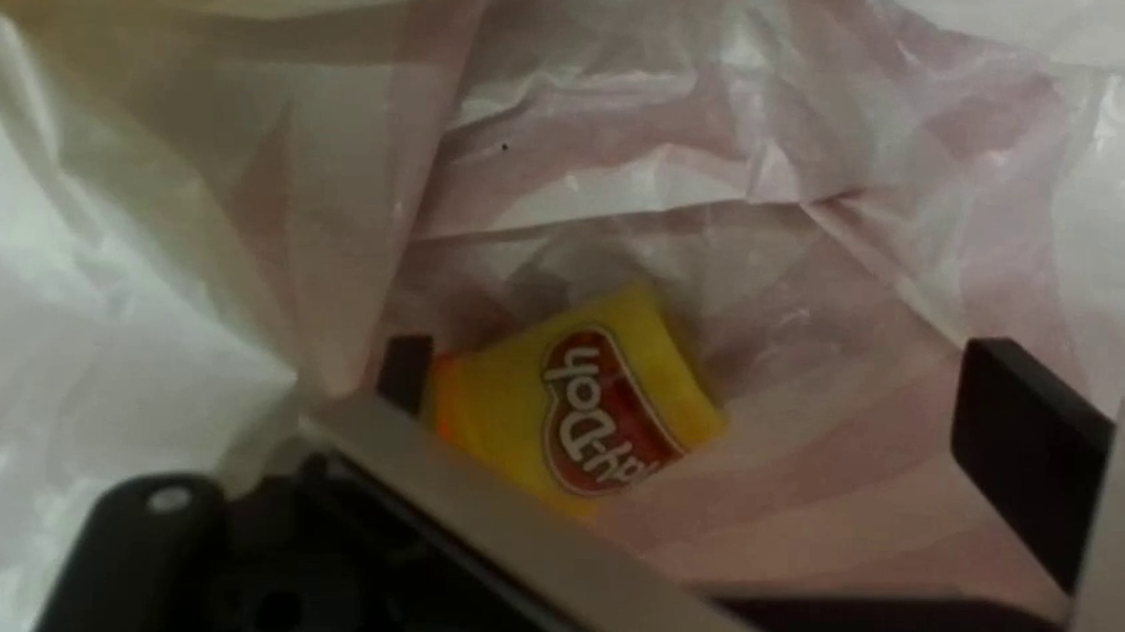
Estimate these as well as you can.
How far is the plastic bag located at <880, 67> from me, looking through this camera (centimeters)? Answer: I'd estimate 19.1 cm.
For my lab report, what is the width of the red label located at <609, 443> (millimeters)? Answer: The red label located at <609, 443>: about 22 mm.
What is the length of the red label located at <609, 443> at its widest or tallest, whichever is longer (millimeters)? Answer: I'd say 32 mm.
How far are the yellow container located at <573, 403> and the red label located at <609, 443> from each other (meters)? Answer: Somewhere around 0.011 m.
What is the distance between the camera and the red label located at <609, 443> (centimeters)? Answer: The red label located at <609, 443> sits about 19.5 cm away.
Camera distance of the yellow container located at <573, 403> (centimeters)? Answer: About 19.6 cm.
